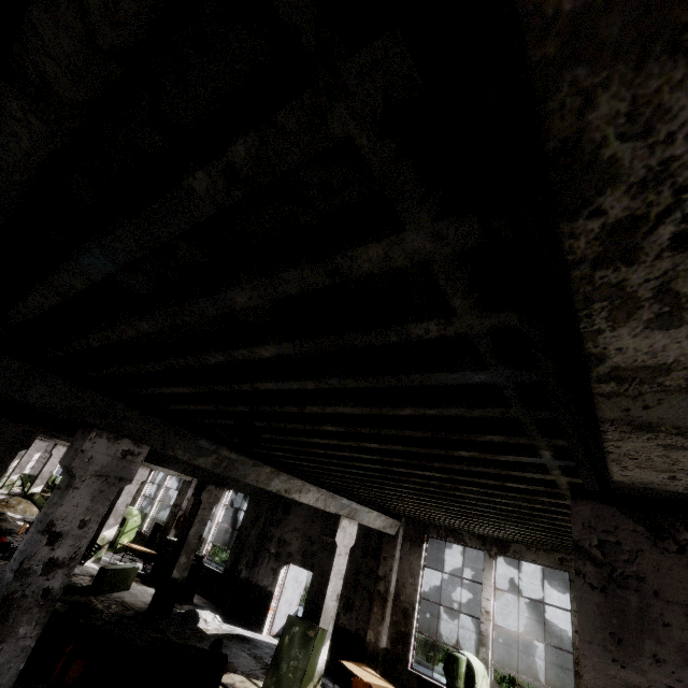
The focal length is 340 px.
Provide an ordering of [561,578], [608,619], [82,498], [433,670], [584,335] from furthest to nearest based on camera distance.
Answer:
[561,578], [433,670], [82,498], [608,619], [584,335]

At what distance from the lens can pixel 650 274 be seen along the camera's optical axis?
18.6 inches

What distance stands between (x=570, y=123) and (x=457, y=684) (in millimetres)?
9955

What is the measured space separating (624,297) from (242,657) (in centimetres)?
1291

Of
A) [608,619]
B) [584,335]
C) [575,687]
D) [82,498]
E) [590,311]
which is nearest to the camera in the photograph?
[590,311]

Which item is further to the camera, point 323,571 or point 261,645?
point 261,645

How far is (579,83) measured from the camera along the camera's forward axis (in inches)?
12.5

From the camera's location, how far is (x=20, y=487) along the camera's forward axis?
29.4 meters

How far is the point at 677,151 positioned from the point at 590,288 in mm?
210

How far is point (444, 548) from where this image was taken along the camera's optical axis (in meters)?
18.9

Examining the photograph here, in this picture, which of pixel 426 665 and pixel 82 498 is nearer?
pixel 82 498

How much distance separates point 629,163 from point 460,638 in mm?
22217

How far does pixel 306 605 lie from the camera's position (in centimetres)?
801

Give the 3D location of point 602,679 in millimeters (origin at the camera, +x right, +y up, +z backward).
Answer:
(877, -1140, -1167)

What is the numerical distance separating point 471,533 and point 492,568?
0.93 metres

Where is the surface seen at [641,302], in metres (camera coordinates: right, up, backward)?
(0.45, 0.06, -0.52)

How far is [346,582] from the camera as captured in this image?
434 inches

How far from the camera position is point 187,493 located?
17.6m

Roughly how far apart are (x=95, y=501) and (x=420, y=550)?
29.5 ft

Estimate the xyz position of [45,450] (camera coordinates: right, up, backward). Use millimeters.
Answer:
(-27547, -9877, -31766)

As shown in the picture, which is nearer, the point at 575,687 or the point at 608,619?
the point at 608,619

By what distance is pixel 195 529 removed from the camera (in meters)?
11.7

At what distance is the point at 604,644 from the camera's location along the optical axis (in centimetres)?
115
